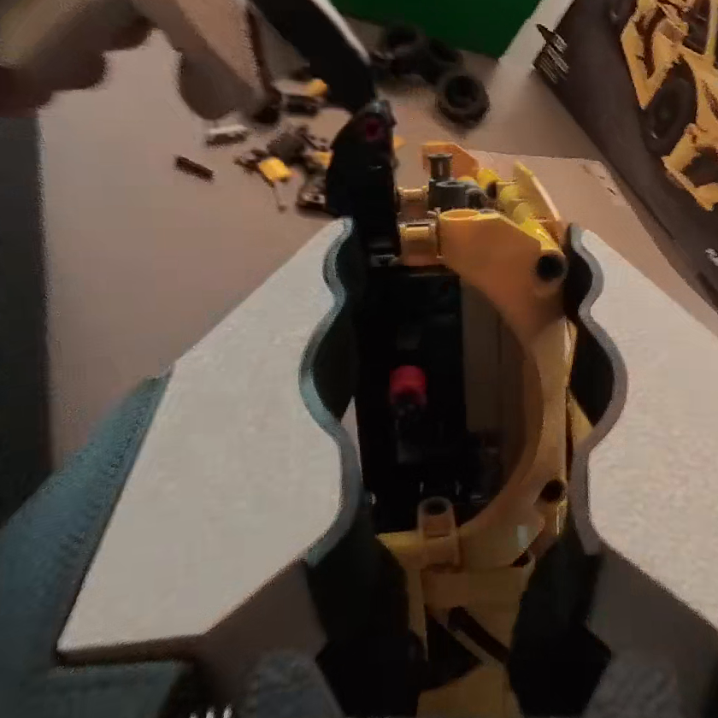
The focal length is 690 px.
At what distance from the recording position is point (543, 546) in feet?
0.465

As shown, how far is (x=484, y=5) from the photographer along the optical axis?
61.4 centimetres

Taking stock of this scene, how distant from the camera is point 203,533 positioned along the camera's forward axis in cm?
7.8

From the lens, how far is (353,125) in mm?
137

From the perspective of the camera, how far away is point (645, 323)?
9.7cm

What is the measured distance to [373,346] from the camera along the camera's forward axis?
14.1cm

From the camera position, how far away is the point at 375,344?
14.1 cm

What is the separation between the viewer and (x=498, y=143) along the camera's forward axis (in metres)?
0.585

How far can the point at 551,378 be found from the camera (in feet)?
0.416
